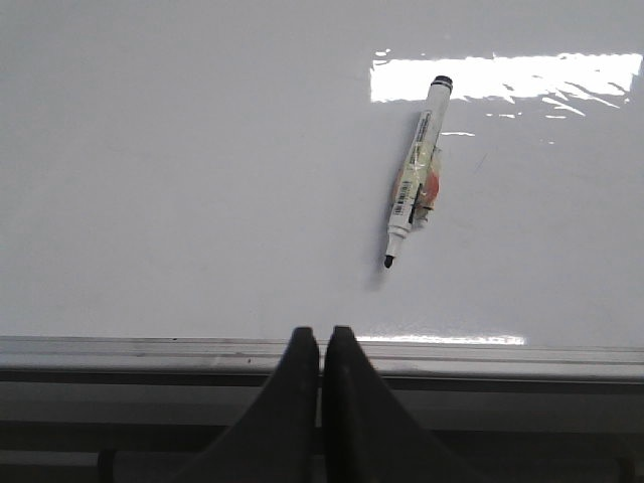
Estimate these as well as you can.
### What's the depth to the uncapped white marker near (415, 178), in centimetres? Reply in plain English.
Relative to the camera, the uncapped white marker near (415, 178) sits at a depth of 31.9 centimetres.

### Using depth, how far is the uncapped white marker near (415, 178) from pixel (335, 176), in centimetres? Reply in plain English.
The direct distance between the uncapped white marker near (415, 178) and pixel (335, 176) works out to 5.7 centimetres.

### closest to cam between pixel (211, 24) and pixel (354, 404)? Reply in plain English.
Of pixel (211, 24) and pixel (354, 404), the one in front from the camera's view is pixel (354, 404).

### Estimate depth: pixel (335, 176). (in centimetres) Reply in plain English.
The depth of pixel (335, 176) is 34.6 centimetres.

### Checking: how far is pixel (177, 149) from my camera right now, in centimetres? Reply in plain English.
From where the picture was taken, pixel (177, 149) is about 34.9 centimetres away.

